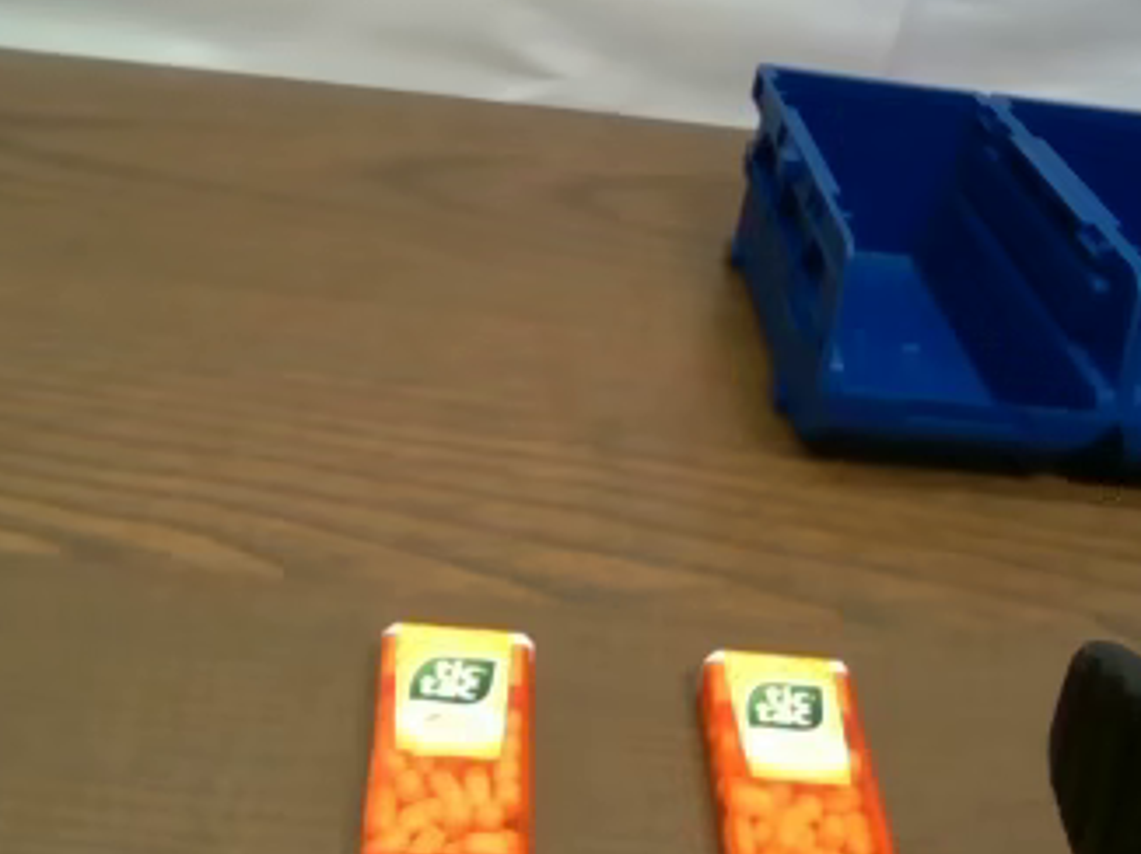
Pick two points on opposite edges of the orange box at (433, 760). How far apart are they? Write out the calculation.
True size ≈ 3.6 cm
Endpoints: (374, 756), (531, 768)
Size in the image = √((531 - 374)² + (768 - 756)²) = 157 px
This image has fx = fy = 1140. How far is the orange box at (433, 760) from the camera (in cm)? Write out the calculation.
Distance = focal length · true size / size in the image = 1140 · 3.6 / 157 = 26.1 cm
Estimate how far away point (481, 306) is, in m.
0.44
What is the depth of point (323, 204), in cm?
49.6
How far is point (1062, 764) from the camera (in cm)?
9.2
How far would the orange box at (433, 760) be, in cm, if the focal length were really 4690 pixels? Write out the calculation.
Distance = focal length · true size / size in the image = 4690 · 3.6 / 157 = 107.5 cm
